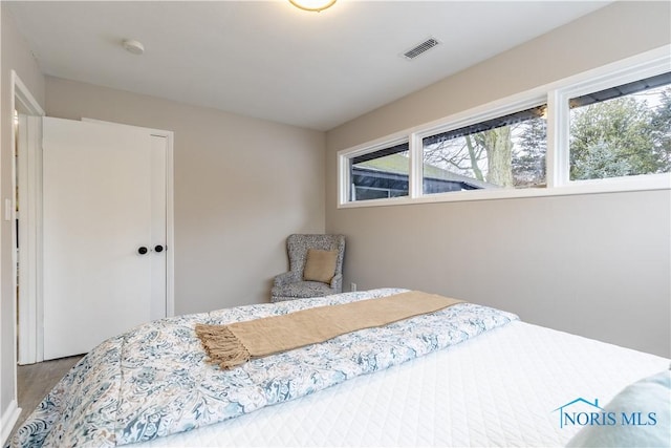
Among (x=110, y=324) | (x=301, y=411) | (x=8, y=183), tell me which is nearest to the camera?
(x=301, y=411)

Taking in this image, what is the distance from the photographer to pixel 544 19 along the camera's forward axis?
74.3 inches

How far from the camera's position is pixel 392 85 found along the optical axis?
2.79 m

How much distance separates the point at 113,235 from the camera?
272cm

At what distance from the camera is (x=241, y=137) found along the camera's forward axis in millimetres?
3492

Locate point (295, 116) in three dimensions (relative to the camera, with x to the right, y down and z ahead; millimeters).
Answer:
(-472, -1249, 3582)

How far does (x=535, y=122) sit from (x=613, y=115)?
43 centimetres

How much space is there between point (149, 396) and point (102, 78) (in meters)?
2.91

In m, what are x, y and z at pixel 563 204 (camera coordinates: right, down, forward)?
(1.44, -0.13, 1.94)

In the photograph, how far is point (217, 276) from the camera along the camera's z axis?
3.33 meters

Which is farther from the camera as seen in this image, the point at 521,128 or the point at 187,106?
the point at 187,106

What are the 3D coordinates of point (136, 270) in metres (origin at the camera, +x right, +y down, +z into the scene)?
(-1.83, 0.42, 2.82)

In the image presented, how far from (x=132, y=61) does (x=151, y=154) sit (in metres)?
0.88

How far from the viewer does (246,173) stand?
3.53 metres

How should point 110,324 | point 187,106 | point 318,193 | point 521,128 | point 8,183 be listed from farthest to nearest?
point 318,193 → point 187,106 → point 110,324 → point 521,128 → point 8,183

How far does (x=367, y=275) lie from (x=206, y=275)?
1.75 m

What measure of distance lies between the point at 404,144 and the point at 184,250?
2517 mm

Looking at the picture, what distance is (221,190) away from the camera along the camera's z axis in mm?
3369

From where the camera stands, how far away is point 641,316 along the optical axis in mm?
1666

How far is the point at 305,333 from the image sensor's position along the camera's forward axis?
1.26 meters

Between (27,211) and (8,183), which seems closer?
(8,183)

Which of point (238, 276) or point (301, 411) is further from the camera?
point (238, 276)

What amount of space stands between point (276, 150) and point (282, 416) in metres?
3.32
